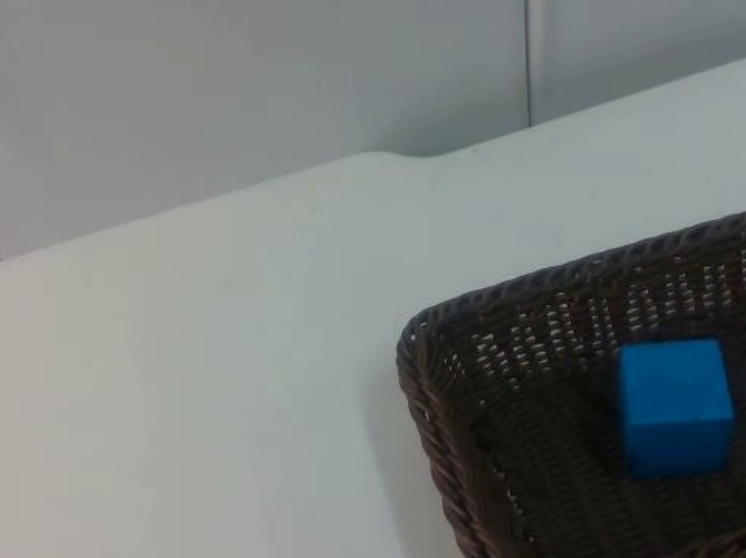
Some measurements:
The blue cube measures 52 mm across.
